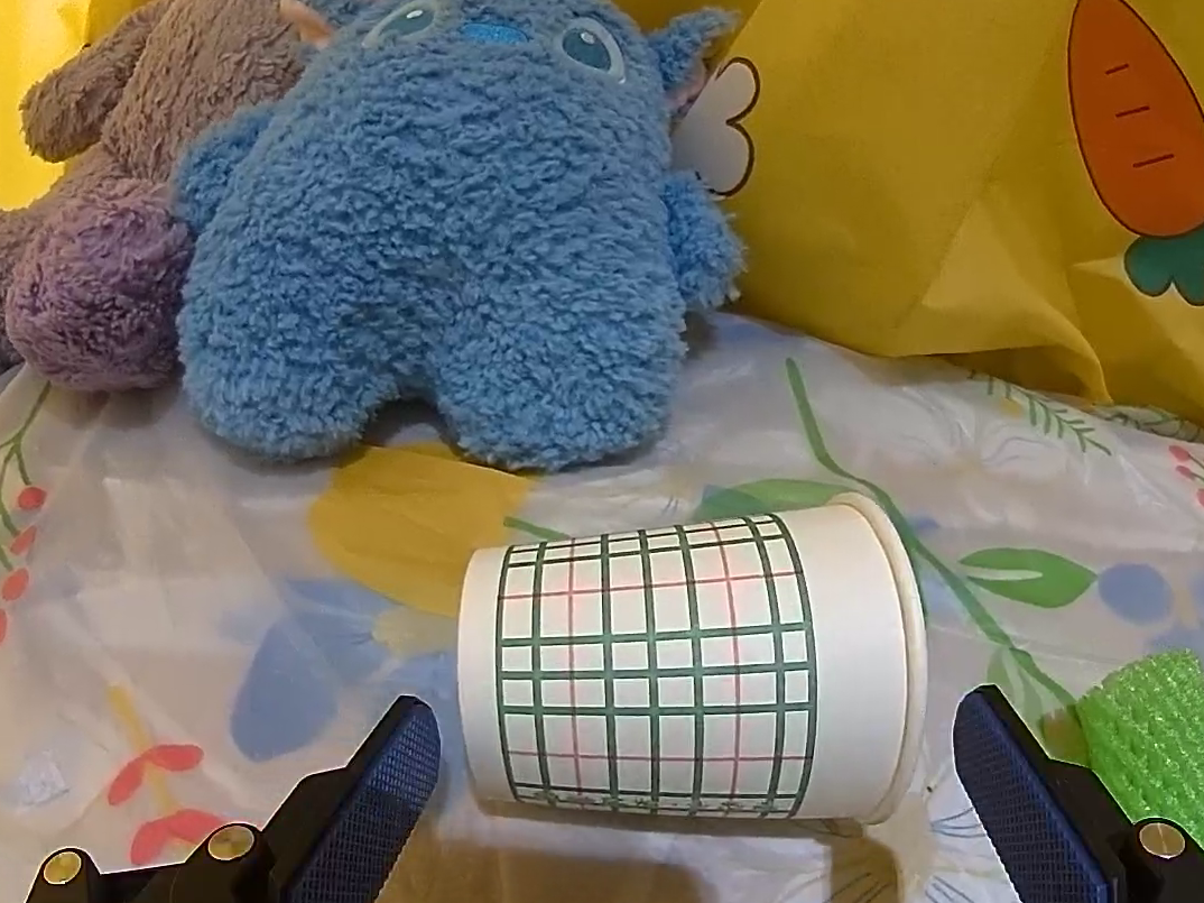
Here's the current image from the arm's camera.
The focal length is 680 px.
- A gripper sweeps horizontally across the image from the right edge to the left edge. Which does it pass first, the white paper cup or the sponge?
- The sponge
- If someone looked at this image through the back of the sheet, on which side of the sponge would they see the white paper cup, left or right?
- Right
